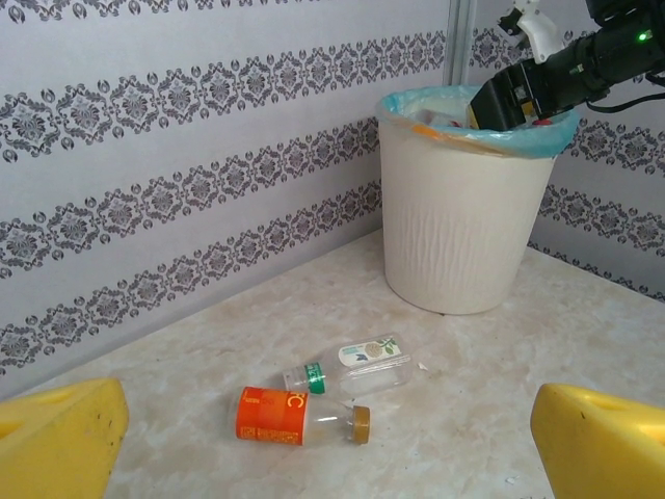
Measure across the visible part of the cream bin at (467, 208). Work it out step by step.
Actual size ≈ 22.3 cm
Opposite edges: (381, 181), (535, 218)
Size in pixels = √((535 - 381)² + (218 - 181)²) = 158 px
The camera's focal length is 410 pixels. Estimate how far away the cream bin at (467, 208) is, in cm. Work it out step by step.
Depth = focal length · actual size / size in pixels = 410 · 22.3 / 158 = 57.9 cm
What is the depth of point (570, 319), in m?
0.628
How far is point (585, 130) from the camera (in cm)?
71.2
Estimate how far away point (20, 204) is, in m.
0.484
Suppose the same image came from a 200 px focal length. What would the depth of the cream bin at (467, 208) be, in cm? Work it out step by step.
Depth = focal length · actual size / size in pixels = 200 · 22.3 / 158 = 28.2 cm
